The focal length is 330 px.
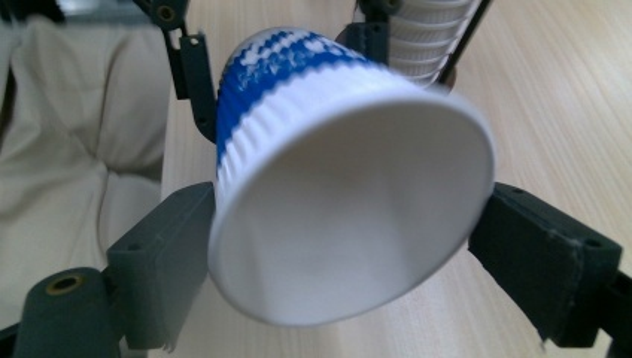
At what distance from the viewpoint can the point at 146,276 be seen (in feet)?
0.204

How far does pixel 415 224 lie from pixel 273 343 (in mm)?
133

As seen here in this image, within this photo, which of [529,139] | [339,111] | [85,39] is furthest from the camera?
[85,39]

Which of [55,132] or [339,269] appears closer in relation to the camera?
[339,269]

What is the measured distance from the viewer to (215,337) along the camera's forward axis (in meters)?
0.186

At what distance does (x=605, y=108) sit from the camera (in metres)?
0.275

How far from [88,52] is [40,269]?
0.751 ft

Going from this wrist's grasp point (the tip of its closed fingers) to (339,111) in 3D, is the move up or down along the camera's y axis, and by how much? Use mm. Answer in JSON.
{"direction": "up", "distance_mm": 20}

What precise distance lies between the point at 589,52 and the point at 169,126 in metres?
0.384

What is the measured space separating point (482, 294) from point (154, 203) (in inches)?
11.75

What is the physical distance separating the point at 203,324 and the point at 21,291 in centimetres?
18.2

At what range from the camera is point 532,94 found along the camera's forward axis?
27.9 centimetres

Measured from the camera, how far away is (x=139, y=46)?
1.222ft

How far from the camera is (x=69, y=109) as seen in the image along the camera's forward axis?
336 mm

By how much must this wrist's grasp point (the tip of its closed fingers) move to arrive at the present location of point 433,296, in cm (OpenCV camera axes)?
(6.5, 6.7, 8.9)

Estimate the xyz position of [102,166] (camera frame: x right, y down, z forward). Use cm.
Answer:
(-23.1, -1.3, 34.9)

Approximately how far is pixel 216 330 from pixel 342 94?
172 millimetres

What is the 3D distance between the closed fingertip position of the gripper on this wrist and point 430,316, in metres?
0.130

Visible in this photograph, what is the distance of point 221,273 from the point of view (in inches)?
3.01

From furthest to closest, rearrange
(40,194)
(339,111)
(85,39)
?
(85,39)
(40,194)
(339,111)

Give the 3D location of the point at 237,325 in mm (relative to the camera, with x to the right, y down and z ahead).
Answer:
(-45, 86, 189)

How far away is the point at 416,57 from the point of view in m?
0.221

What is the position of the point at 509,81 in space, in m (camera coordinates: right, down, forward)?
(0.171, -0.086, 0.285)

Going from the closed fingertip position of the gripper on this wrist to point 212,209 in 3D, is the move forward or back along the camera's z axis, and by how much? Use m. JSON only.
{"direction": "back", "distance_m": 0.025}

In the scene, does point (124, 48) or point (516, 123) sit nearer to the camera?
point (516, 123)

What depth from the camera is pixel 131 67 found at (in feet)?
1.192
